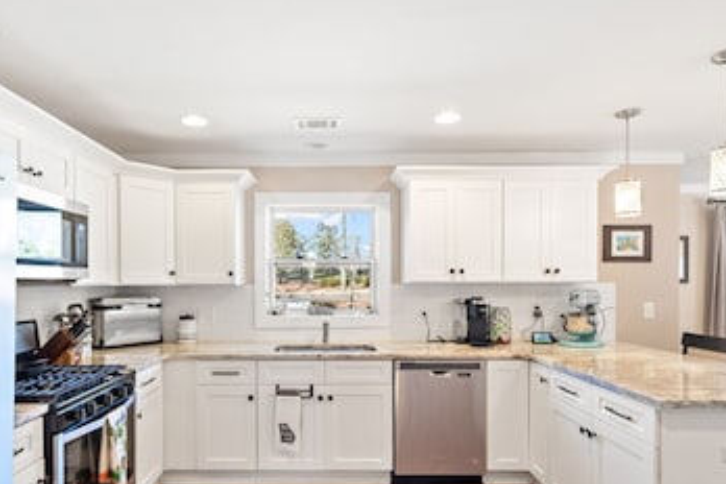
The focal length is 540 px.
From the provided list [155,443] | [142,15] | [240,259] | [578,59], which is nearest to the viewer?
[142,15]

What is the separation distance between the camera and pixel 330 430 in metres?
3.50

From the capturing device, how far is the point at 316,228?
4413mm

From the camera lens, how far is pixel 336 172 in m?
4.43

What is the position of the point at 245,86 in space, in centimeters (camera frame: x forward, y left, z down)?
(299, 65, -81)

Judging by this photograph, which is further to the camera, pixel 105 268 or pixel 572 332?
pixel 572 332

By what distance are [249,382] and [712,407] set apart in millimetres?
2535

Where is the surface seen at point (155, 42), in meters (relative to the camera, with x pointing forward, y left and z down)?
(2.47, 0.93, -0.87)

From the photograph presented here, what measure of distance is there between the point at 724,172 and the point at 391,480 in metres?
2.58

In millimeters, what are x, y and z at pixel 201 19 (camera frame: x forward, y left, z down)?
(2278, 667, -885)

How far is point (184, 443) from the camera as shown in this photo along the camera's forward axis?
3428 millimetres

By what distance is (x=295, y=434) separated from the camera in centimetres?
347

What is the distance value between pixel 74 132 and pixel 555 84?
2639 mm

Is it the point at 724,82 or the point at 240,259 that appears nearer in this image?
the point at 724,82

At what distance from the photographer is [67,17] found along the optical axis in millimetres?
2236

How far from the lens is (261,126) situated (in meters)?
3.67

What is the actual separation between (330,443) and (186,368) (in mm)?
1092

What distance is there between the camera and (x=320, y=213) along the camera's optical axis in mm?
4416

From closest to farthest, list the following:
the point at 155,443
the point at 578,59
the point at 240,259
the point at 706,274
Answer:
the point at 578,59
the point at 155,443
the point at 240,259
the point at 706,274

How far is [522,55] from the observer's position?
2.70 meters

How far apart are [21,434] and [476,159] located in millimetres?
3682

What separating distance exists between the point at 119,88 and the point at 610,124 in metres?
3.05
